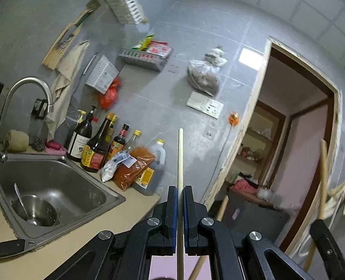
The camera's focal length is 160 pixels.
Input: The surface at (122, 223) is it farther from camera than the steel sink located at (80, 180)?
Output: Nope
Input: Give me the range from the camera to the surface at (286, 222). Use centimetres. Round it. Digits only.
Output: 94
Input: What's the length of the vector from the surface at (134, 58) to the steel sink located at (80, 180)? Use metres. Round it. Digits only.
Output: 0.64
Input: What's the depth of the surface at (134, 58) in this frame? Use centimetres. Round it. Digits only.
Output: 73
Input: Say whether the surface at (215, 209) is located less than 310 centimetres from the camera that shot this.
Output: Yep
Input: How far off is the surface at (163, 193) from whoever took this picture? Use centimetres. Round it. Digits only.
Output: 74
